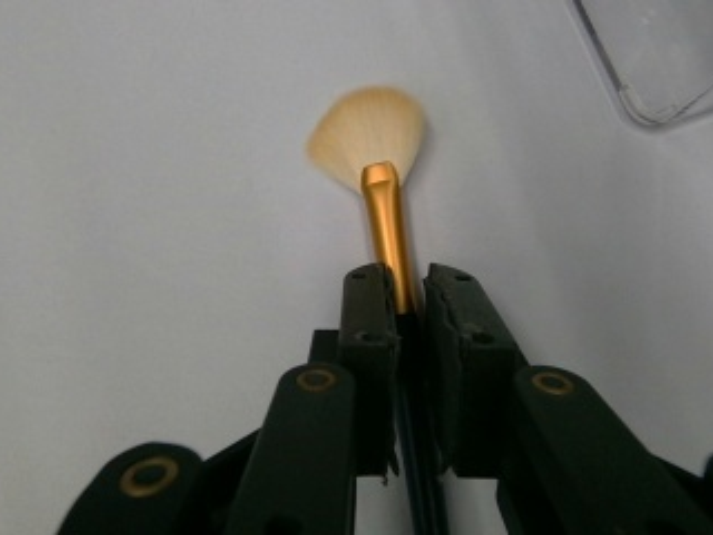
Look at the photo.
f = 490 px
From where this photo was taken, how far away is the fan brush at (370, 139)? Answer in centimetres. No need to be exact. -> 12 cm
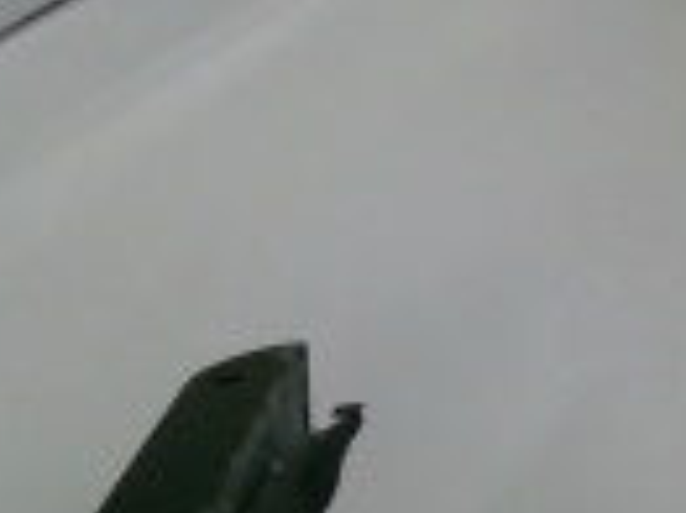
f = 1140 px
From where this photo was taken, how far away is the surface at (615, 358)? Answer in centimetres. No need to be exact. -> 23 cm
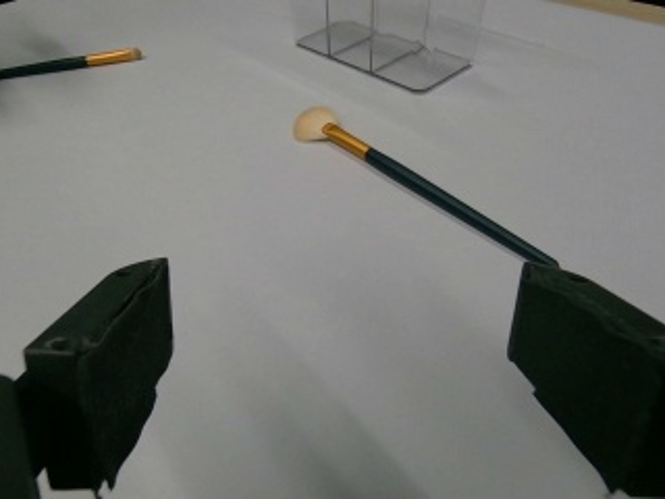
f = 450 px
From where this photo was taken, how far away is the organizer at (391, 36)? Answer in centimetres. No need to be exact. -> 28 cm
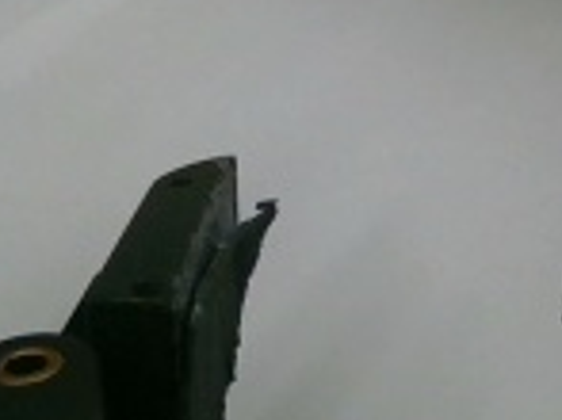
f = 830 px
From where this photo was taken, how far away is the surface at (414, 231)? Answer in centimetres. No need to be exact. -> 23 cm
